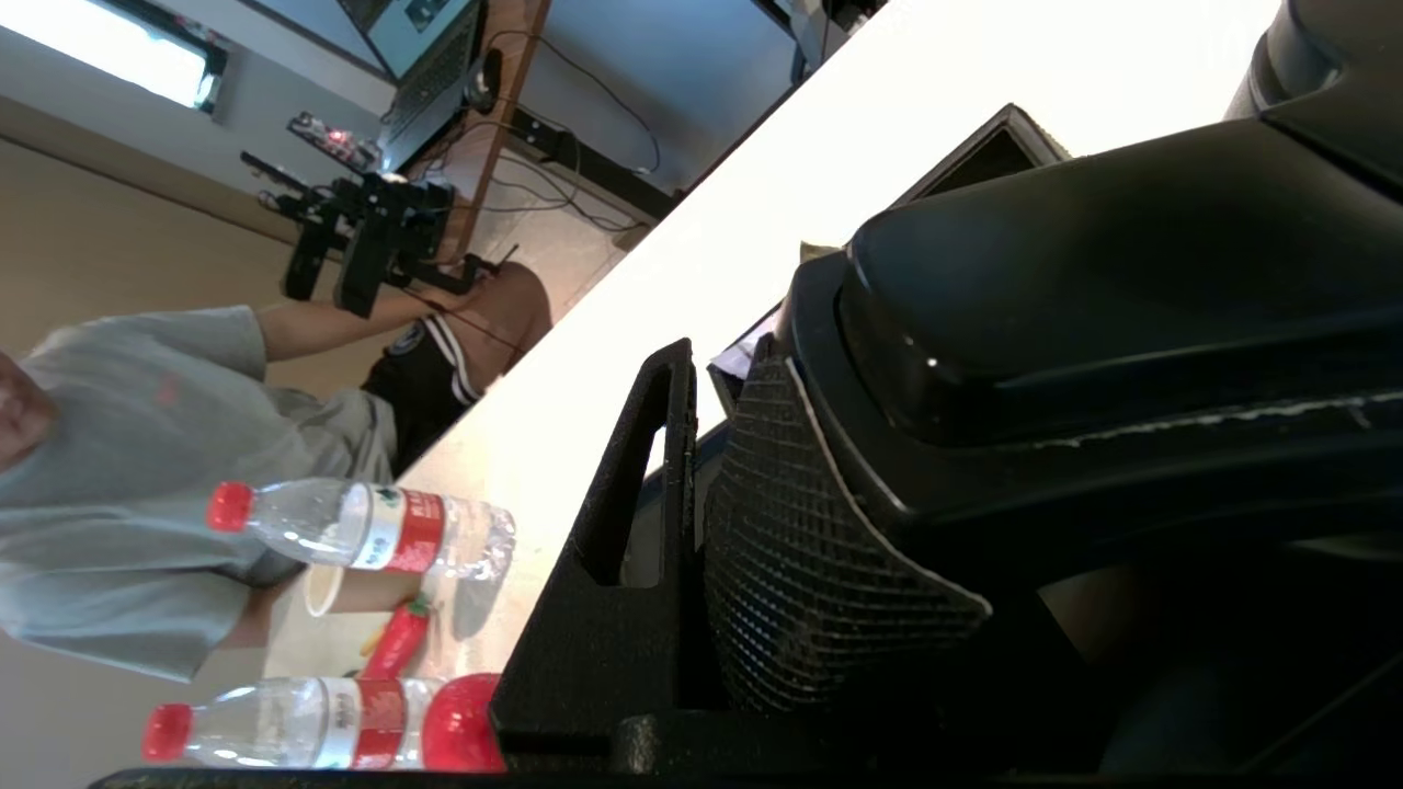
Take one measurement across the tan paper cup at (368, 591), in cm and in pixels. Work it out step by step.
Physical size ≈ 10.3 cm
Opposite edges: (304, 591), (419, 591)
Size in the image = 419 − 304 = 115 px
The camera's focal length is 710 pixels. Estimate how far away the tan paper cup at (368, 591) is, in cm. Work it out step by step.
Depth = focal length × physical size ÷ size in the image = 710 × 10.3 ÷ 115 = 63.6 cm
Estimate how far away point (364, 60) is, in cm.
159.2
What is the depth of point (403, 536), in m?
0.526
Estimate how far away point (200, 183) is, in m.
2.731
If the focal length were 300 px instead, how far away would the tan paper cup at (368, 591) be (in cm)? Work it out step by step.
Depth = focal length × physical size ÷ size in the image = 300 × 10.3 ÷ 115 = 26.9 cm
